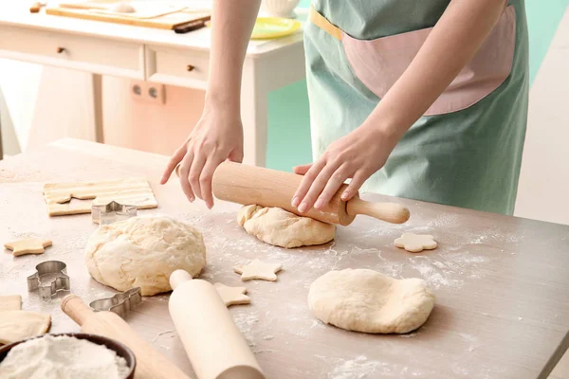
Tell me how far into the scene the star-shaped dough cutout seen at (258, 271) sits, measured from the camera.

168 cm

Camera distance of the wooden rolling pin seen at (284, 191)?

181 cm

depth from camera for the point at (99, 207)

184 cm

